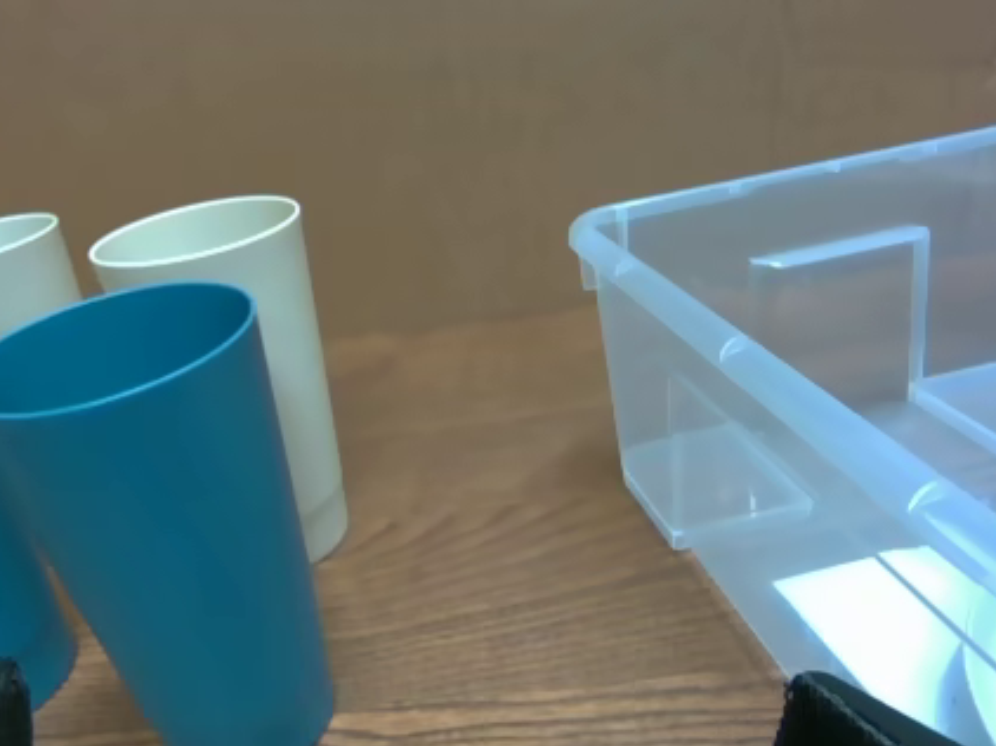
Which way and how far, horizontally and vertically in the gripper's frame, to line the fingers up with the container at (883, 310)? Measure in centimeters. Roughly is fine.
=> Right by 25 cm, then down by 5 cm.
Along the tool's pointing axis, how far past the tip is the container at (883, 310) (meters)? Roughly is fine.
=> 0.32 m.
